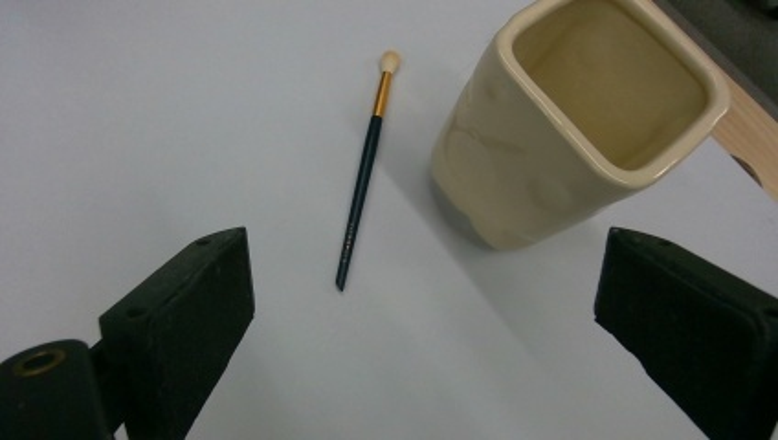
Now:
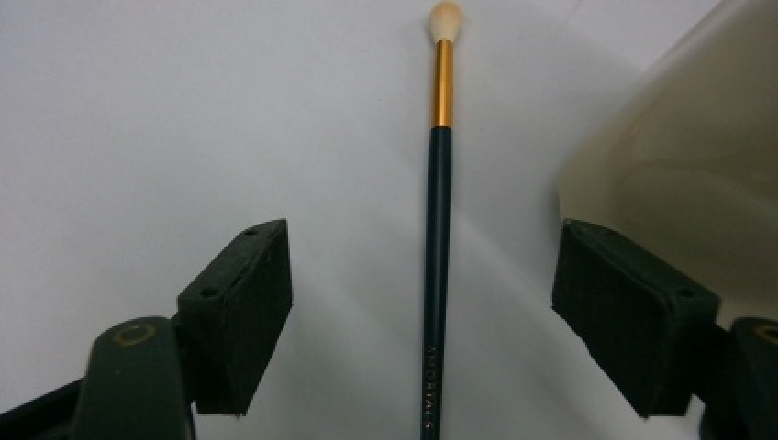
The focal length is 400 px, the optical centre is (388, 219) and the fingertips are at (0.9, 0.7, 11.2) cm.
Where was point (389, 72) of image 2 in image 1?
[353, 84]
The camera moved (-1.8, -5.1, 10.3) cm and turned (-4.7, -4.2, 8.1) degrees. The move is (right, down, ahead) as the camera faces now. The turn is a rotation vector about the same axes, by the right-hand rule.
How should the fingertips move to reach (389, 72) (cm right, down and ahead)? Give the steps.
Same point in image 1: (353, 84)
Lens distortion: small
With the camera's turn undone = (353, 84) rotated by (4.7, 4.2, -8.1) degrees = (360, 52)
Disparity in x = 360 - 389 = -29 px
Pixels from centre = 360 - 388 = -28 px
Depth = (focal length * move right - pixels from centre * move ahead) / disparity = (400 * (-1.8) - (-28) * 10.3) / (-29) = (-720 - (-288.4)) / (-29) = -431.6 / (-29) = 14.9 cm
Right of the camera = (x - centre x) * depth / focal length = (389 - 388) * 14.9 / 400 = 0.0 cm
Down from the camera = (y - centre y) * depth / focal length = (72 - 219) * 14.9 / 400 = -5.5 cm
Offset = (right, down, depth) - fingertips = (0.0, -5.5, 14.9) - (0.9, 0.7, 11.2) = (-0.9, -6.2, 3.7) cm
Between the fingers? no
